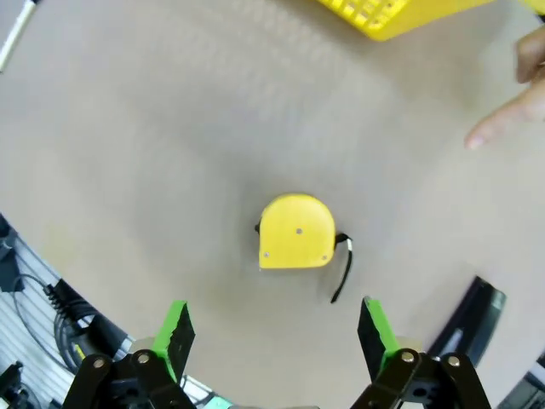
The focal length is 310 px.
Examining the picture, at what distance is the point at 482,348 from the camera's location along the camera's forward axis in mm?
234

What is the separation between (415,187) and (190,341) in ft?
0.73

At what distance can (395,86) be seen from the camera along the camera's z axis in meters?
0.24

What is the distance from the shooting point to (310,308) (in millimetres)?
267

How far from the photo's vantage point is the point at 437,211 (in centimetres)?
25.8

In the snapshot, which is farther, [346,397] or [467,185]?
[346,397]

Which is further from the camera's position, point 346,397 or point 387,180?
point 346,397

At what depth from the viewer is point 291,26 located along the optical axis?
230 millimetres

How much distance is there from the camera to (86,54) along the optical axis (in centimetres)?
22.5

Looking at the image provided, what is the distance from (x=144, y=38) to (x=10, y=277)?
0.46 metres

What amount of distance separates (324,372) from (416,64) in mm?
309

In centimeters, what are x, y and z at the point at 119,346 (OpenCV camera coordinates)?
(-23.7, 20.8, 40.8)

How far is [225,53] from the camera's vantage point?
0.762ft

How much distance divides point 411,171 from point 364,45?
0.12 metres

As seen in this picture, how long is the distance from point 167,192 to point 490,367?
0.44 metres

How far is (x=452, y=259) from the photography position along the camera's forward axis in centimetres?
26.6

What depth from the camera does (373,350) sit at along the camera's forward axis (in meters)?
0.11

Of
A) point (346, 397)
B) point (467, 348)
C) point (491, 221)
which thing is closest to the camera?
point (467, 348)

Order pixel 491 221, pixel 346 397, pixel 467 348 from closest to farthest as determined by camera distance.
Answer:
pixel 467 348 → pixel 491 221 → pixel 346 397

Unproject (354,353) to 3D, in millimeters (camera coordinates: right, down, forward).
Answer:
(82, 139, 277)

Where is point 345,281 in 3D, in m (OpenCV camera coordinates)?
(0.060, 0.057, 0.246)

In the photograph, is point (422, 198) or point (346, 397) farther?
point (346, 397)
